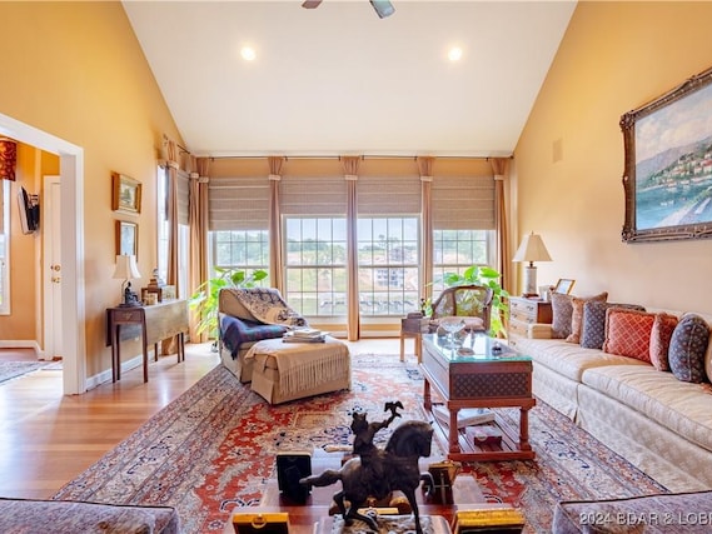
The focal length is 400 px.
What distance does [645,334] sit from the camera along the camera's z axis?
2941 millimetres

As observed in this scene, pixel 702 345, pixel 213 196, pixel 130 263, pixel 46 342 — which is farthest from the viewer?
pixel 213 196

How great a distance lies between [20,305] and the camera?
5.38 m

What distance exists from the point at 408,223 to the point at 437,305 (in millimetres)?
1805

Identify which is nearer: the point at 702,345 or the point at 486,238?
the point at 702,345

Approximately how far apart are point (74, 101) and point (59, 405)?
8.65 feet

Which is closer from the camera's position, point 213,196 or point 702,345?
point 702,345

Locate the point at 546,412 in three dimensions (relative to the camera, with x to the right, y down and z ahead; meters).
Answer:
(1.50, 1.14, 3.14)

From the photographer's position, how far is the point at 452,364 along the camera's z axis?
7.89 feet

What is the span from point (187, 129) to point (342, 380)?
423 cm

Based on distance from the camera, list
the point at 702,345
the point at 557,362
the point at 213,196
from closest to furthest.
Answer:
the point at 702,345 → the point at 557,362 → the point at 213,196

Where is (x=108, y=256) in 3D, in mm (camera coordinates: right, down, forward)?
(-2531, -102, 4094)

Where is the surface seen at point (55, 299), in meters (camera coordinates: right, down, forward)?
(-3.76, 0.41, 5.02)

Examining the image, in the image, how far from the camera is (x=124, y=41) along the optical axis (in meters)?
4.31

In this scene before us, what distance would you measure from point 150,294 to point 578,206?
4.80 metres

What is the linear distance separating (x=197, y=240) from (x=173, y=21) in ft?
9.09

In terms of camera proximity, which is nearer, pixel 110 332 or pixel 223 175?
pixel 110 332

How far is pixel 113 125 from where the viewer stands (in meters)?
4.17

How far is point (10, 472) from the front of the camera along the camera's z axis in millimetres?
2263

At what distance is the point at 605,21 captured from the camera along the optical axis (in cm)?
385

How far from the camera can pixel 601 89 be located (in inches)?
156

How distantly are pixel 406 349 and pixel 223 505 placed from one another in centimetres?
368

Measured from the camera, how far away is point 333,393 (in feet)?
11.9
